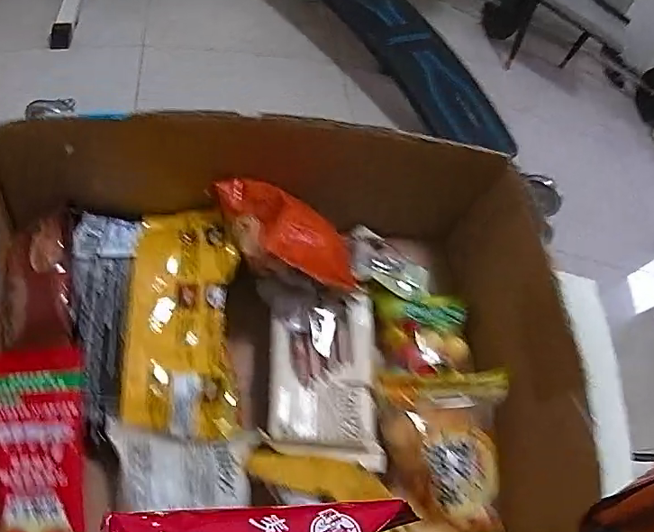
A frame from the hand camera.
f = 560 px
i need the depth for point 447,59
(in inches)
60.6
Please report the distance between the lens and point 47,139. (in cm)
27.4
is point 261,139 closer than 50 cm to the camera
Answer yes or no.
Yes.
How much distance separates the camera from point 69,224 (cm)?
30.5
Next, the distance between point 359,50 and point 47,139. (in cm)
157.5
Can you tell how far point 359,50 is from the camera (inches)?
66.7
